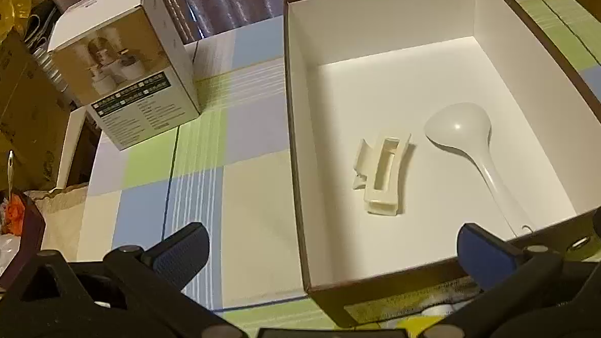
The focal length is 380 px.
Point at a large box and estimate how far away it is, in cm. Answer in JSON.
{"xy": [117, 50], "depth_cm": 38.2}
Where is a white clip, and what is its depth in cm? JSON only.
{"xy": [375, 165], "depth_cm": 36.9}
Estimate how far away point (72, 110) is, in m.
1.193
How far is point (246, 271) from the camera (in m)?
0.348
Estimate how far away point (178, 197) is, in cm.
41.9
